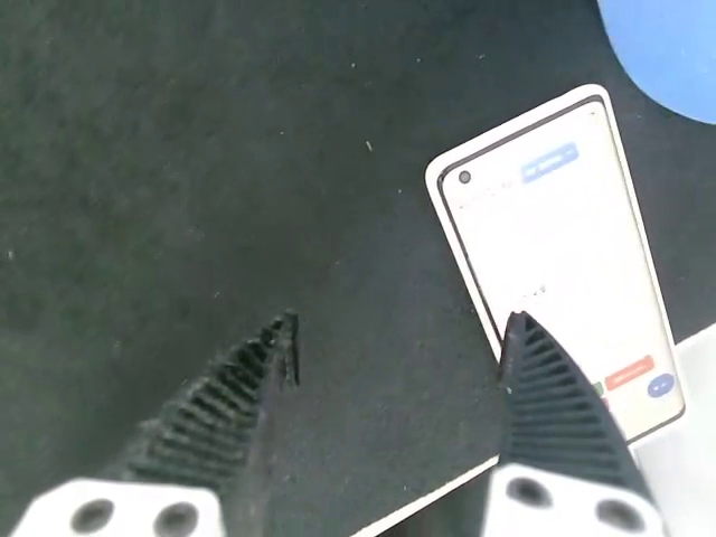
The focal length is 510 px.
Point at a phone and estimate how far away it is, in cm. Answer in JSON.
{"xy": [533, 198], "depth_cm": 19.6}
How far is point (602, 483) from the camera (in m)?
0.078
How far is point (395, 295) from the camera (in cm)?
20.1
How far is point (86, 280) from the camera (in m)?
0.183
